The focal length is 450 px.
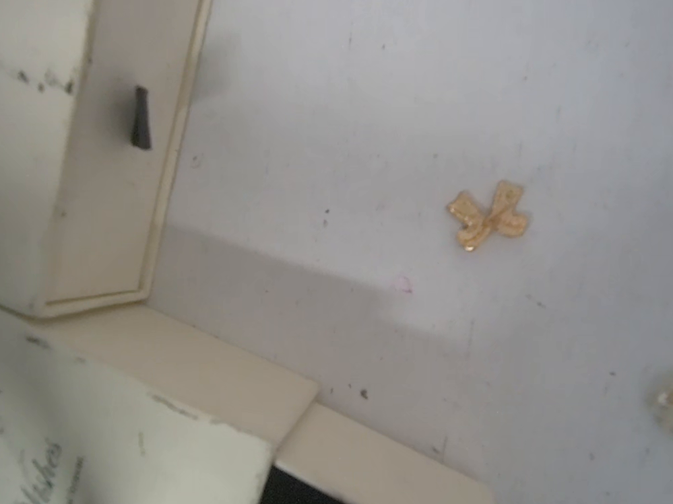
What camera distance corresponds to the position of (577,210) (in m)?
0.105

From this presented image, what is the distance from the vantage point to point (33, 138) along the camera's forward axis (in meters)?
0.083

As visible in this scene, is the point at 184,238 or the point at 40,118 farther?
the point at 184,238

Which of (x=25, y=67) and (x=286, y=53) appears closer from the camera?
(x=25, y=67)

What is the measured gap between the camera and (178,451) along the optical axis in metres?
0.080

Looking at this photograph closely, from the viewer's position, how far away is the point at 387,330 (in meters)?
0.109

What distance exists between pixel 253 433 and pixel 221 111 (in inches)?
2.85

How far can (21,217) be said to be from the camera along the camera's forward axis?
83mm

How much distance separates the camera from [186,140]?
11.3 centimetres

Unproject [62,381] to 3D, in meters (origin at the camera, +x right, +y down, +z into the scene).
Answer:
(-0.054, 0.024, 0.082)

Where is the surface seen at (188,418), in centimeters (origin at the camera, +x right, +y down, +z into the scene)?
(-2.8, 2.9, 8.0)

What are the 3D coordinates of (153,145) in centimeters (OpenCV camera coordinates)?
(-4.5, -2.4, 10.8)

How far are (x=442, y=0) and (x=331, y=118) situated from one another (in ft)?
0.108

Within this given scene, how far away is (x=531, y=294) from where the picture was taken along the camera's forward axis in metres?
0.106

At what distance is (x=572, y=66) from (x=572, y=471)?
0.082 m

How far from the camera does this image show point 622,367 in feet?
0.343

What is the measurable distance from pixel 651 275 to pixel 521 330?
0.089 feet

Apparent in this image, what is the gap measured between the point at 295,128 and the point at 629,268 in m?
0.078

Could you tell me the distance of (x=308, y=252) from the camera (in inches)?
4.36

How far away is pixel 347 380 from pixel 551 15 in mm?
86

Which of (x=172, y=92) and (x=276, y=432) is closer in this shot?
(x=276, y=432)
